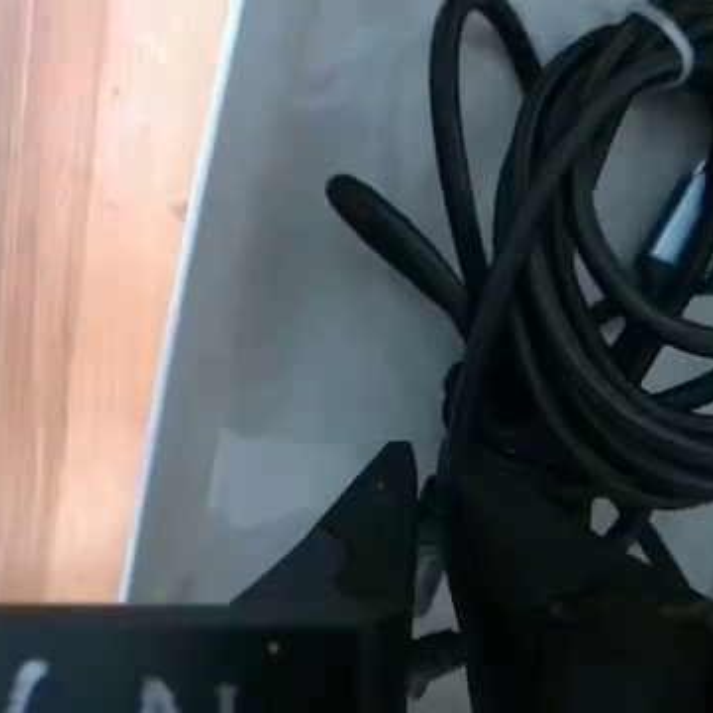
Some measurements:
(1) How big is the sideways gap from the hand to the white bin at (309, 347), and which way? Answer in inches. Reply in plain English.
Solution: The TCP must translate sideways to align with the white bin at (309, 347), by 0.8 inches left.
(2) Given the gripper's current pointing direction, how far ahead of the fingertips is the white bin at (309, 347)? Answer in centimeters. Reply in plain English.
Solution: Along the gripper's pointing direction, the white bin at (309, 347) lies ahead of the fingertips by 3.6 centimeters.
